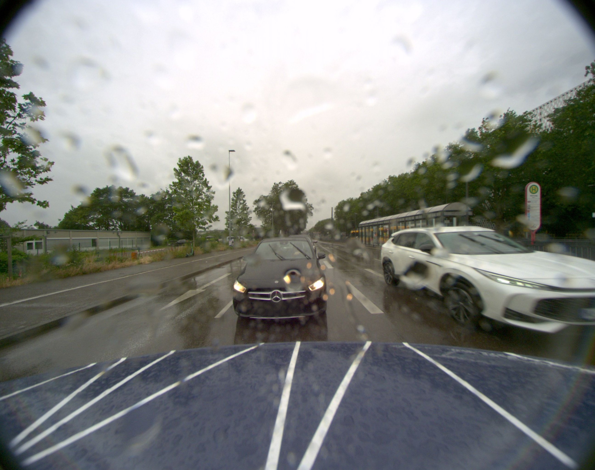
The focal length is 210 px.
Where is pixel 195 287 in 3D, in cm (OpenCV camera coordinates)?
(-367, 178, 744)

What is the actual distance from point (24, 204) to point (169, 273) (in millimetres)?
5356

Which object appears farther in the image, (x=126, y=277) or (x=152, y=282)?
(x=126, y=277)

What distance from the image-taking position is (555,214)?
37.5 m

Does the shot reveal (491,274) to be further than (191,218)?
No

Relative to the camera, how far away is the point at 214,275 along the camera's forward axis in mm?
9760

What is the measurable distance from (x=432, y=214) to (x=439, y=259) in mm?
10597

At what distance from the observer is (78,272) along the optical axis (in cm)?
830

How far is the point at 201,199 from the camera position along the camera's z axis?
19.4 m

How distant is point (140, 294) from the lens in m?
6.17

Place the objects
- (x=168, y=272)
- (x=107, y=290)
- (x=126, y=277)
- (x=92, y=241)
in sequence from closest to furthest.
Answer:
(x=107, y=290) < (x=126, y=277) < (x=168, y=272) < (x=92, y=241)

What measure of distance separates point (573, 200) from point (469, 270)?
44.4m

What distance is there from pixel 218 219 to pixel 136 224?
51.3m

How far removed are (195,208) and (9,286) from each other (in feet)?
40.0

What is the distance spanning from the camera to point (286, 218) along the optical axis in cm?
6066

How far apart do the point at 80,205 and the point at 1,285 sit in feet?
242

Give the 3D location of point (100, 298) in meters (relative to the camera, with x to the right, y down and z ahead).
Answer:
(-5.41, 1.68, 5.70)

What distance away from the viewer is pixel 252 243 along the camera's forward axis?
38439 millimetres

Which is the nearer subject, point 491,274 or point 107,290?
point 491,274

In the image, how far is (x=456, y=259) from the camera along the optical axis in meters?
4.12

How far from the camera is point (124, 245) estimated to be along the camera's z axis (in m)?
47.0

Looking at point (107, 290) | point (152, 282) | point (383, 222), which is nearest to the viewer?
point (107, 290)

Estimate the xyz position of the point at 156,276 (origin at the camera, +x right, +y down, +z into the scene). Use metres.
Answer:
(-5.95, 1.65, 8.76)
